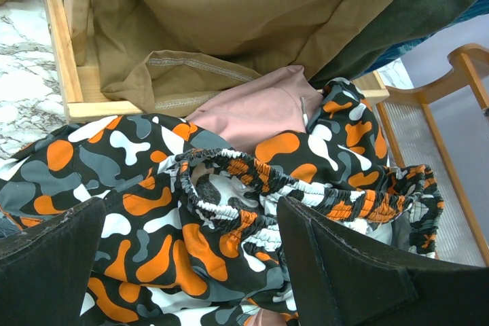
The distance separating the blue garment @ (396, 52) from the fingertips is 0.35 m.
